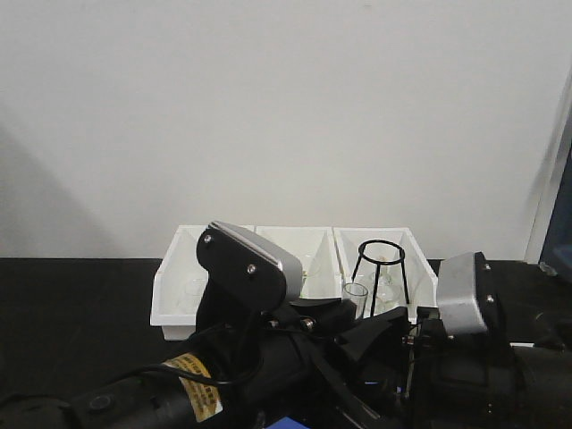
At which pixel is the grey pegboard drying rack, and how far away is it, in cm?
(550, 189), 90.8 cm
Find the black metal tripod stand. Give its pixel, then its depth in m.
(361, 253), 0.899 m
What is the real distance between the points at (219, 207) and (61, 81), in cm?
38.9
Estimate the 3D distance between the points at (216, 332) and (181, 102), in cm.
68.7
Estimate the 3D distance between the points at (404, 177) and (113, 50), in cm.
62.0
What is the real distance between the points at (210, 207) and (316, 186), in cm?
23.3
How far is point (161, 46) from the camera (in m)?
0.817
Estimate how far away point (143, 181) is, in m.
0.925
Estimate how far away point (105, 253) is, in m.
0.997
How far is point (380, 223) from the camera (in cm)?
95.3
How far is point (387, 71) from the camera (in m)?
0.833
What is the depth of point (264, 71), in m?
0.834
